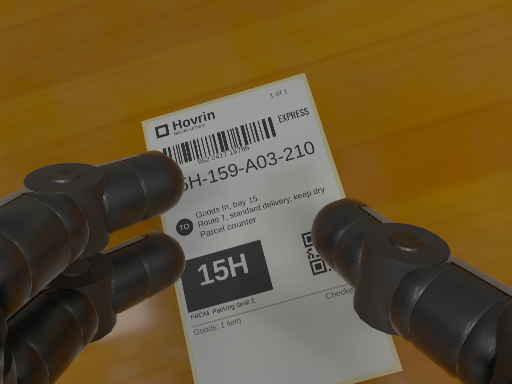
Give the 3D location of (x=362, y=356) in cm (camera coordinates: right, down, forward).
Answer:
(4.1, 6.4, 18.7)

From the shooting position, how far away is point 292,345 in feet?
0.627

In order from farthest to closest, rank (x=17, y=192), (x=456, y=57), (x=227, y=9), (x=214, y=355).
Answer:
(x=227, y=9) → (x=456, y=57) → (x=214, y=355) → (x=17, y=192)

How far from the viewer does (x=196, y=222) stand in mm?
210

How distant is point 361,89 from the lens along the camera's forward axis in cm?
21.8

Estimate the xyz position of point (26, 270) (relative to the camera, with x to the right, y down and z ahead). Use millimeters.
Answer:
(-39, 13, 81)

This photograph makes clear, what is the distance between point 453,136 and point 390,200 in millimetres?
39

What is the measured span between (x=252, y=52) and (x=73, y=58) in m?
0.091

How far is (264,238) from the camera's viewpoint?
0.671 ft

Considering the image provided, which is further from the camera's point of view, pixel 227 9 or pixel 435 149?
pixel 227 9

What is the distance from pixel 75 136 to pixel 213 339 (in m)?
0.116

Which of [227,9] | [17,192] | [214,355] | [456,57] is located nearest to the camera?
[17,192]

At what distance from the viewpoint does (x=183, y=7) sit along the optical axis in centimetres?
24.3

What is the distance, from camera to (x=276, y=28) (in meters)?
0.233

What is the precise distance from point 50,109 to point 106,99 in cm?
2.9

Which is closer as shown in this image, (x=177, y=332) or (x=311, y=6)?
(x=177, y=332)

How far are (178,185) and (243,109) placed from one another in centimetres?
11.3

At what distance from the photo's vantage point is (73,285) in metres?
0.105

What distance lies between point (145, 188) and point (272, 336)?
0.107 meters

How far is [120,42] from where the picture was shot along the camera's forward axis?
243mm

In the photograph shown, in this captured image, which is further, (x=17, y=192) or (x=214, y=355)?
(x=214, y=355)

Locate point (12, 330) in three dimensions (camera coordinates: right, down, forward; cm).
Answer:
(-4.6, 2.6, 9.1)

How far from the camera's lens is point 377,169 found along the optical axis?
207mm
